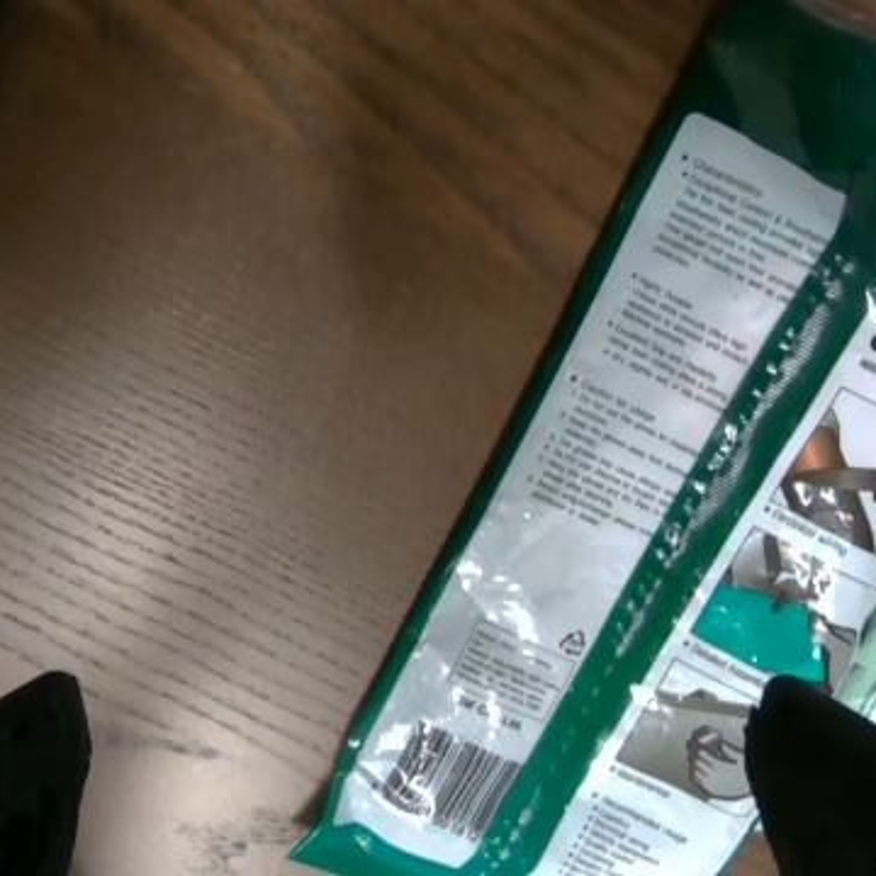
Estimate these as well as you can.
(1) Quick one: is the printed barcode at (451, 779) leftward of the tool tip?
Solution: no
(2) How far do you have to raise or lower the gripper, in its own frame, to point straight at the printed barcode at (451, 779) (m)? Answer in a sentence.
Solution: Shift 0.136 m down to line up.
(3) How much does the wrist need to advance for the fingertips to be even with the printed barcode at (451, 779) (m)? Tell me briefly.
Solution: Looks like 0.107 m.
